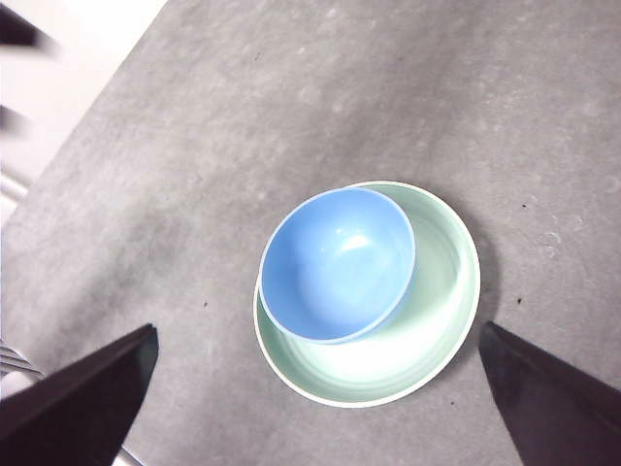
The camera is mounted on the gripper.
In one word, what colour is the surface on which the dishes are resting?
Grey

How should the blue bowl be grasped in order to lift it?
Grip the blue bowl by its rim and lift it gently, keeping it level.

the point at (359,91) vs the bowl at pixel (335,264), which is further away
the point at (359,91)

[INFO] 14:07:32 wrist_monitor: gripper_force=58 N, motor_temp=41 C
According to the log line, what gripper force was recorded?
58 N

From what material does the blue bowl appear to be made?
Smooth, glossy plastic or ceramic

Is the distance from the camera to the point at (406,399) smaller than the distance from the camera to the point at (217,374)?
yes

